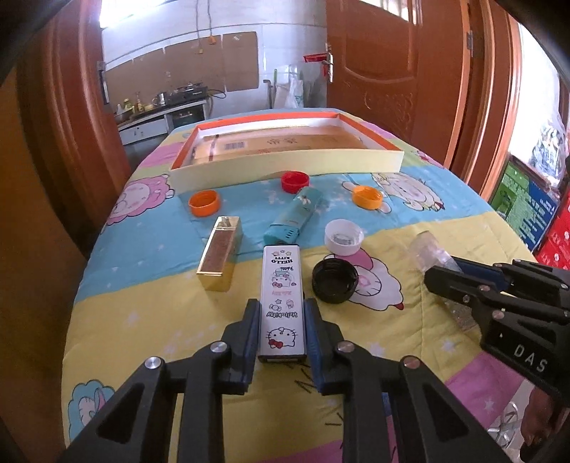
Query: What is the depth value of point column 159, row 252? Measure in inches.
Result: 6.5in
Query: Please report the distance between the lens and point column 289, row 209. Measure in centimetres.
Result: 18.5cm
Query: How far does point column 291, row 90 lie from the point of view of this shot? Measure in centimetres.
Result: 125.7cm
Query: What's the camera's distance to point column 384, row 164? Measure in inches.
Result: 9.9in
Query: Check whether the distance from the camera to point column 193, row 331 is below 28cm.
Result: Yes
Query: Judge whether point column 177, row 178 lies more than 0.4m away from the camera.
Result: No
